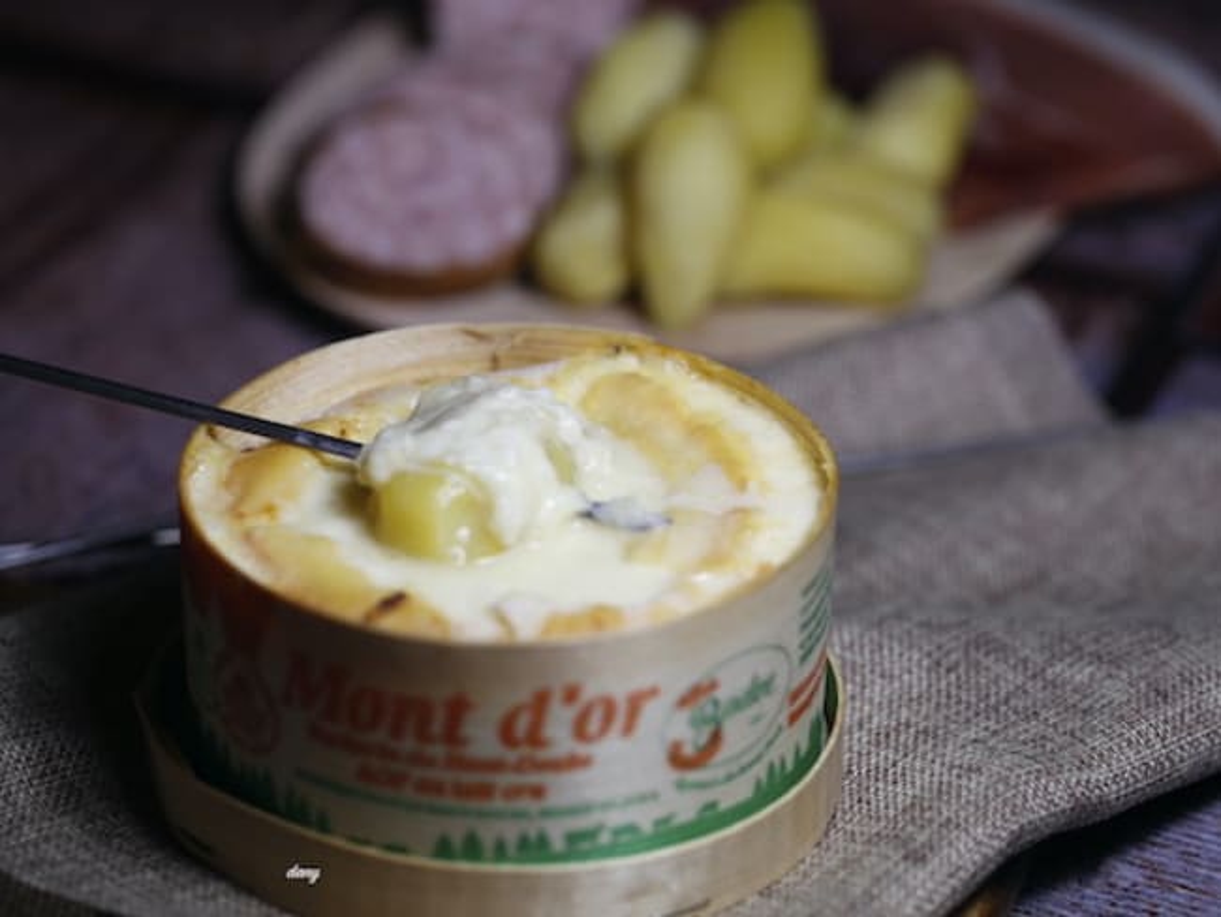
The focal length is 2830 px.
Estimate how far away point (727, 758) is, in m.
0.476
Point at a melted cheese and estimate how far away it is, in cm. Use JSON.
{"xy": [547, 506], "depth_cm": 48.2}
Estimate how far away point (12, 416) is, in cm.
76.4
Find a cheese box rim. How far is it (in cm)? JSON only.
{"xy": [183, 775], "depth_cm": 49.2}
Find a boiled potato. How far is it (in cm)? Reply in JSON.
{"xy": [686, 207], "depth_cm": 79.2}
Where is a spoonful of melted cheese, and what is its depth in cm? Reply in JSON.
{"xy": [494, 470], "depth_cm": 47.3}
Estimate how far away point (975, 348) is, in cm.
73.3
